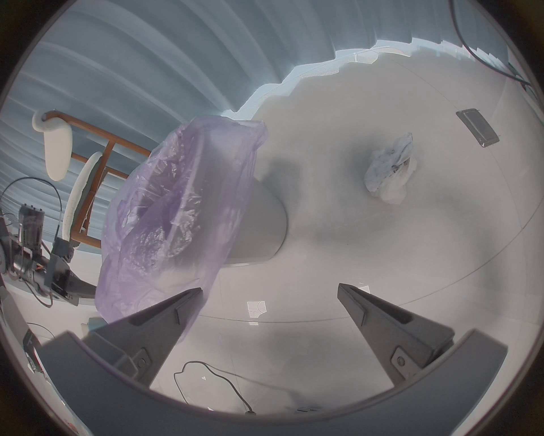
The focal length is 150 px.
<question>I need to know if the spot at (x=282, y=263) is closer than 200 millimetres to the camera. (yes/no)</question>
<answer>No.</answer>
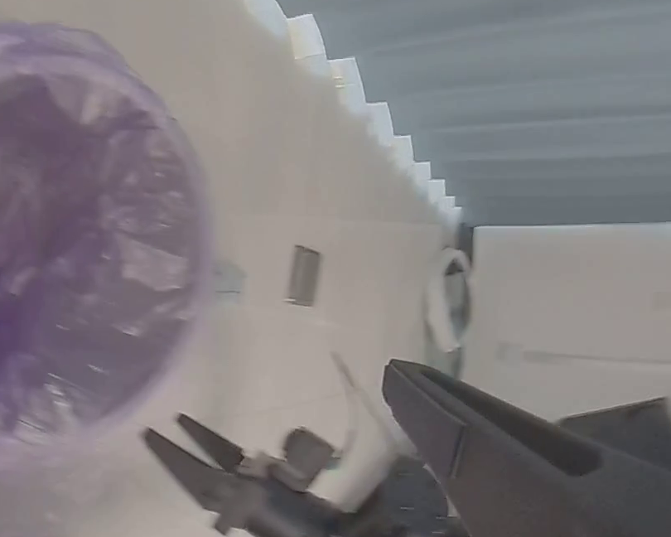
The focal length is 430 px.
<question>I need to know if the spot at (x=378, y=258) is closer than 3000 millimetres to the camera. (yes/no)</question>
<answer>Yes.</answer>
